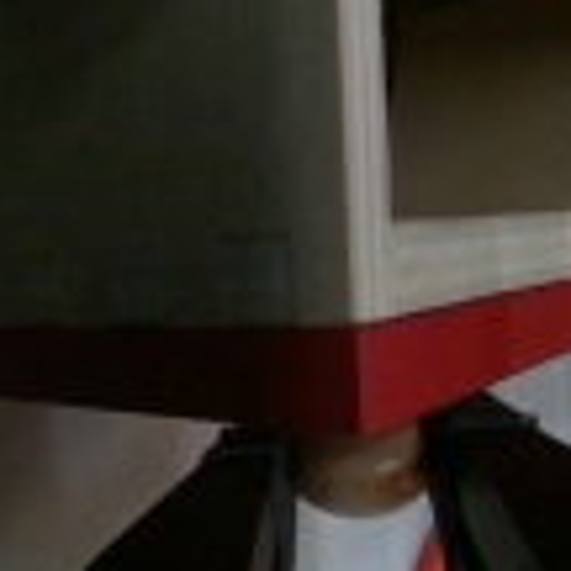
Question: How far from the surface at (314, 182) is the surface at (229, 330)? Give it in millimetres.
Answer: About 15 millimetres.

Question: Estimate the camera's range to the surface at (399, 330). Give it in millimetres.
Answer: About 74 millimetres.

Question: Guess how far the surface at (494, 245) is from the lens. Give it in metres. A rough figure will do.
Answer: About 0.09 metres.

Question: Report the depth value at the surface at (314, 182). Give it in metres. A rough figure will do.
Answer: About 0.07 metres.

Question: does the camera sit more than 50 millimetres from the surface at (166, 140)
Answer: Yep.

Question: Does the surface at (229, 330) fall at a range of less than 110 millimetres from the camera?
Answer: Yep.

